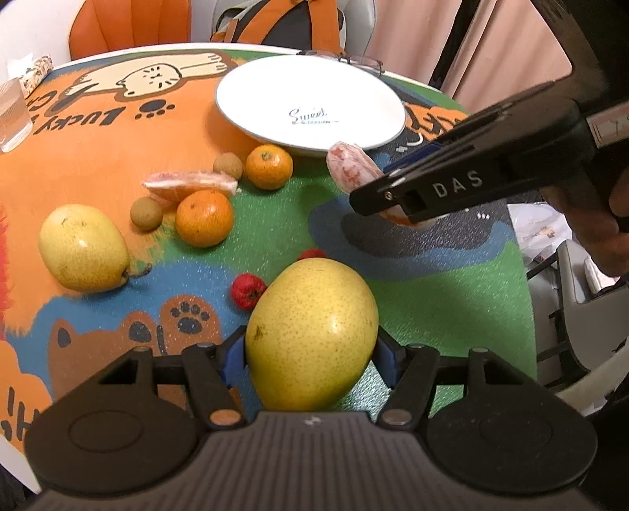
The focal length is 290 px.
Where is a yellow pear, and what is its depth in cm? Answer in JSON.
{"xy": [311, 336], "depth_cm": 10.7}
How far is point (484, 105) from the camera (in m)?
1.31
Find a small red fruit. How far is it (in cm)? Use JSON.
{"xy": [247, 288], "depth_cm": 18.2}
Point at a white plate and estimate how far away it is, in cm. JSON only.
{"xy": [304, 103], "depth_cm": 31.4}
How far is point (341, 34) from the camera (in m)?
0.56
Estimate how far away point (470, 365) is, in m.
0.08
